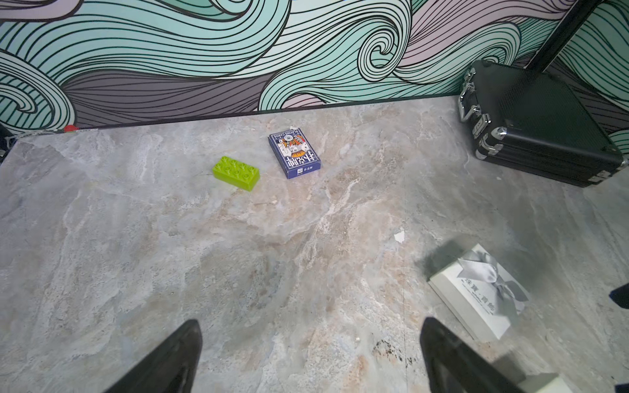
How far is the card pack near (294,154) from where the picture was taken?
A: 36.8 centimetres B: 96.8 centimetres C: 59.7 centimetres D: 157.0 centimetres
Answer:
A: 36.8 centimetres
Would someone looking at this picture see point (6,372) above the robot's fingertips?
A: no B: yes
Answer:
A: no
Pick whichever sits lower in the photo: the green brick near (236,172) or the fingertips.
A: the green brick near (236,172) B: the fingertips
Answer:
B: the fingertips
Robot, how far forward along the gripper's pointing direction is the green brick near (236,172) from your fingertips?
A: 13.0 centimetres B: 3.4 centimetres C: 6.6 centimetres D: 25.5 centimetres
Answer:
D: 25.5 centimetres
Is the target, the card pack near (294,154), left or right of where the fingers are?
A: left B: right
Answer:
A: left
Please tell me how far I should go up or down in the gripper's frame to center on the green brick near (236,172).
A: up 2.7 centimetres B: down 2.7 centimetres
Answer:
B: down 2.7 centimetres
